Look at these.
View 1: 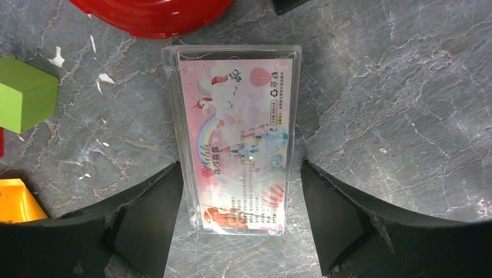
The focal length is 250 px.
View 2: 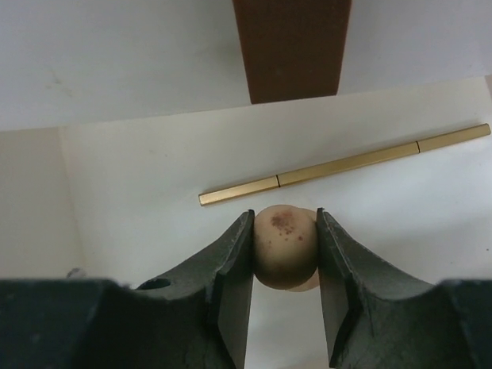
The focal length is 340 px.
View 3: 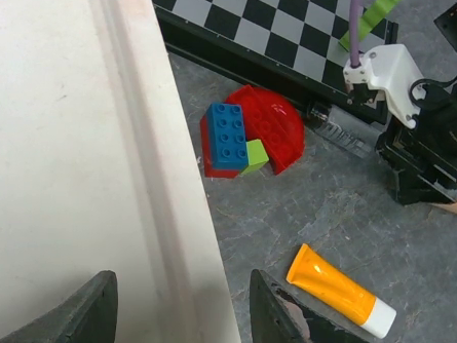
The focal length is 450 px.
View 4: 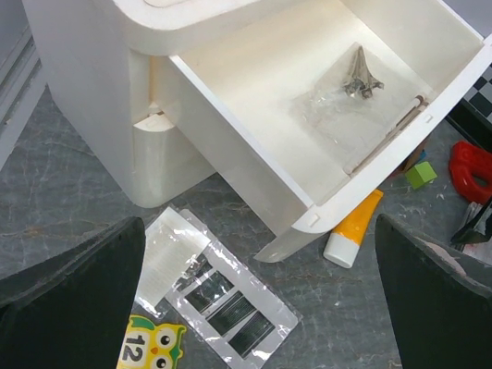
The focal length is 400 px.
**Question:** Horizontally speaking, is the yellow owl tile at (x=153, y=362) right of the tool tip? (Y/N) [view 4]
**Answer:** N

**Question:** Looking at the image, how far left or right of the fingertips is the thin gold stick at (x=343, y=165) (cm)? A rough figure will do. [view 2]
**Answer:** Approximately 3 cm right.

